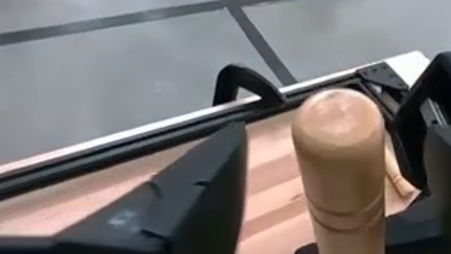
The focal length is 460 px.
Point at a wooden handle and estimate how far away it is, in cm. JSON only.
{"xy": [336, 129], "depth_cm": 8.8}
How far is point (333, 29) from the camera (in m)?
2.365
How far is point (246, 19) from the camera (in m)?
2.269
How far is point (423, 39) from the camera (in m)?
2.480
